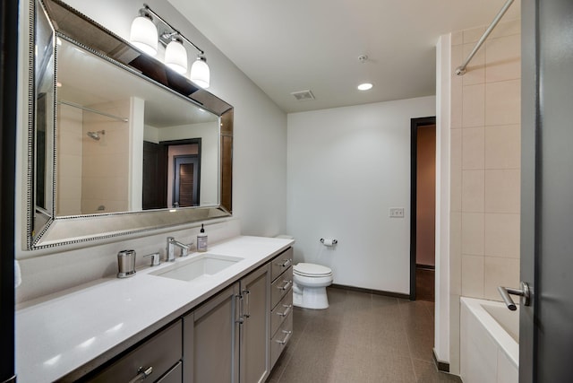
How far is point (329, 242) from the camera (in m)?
3.173
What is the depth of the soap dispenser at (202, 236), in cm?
158.7
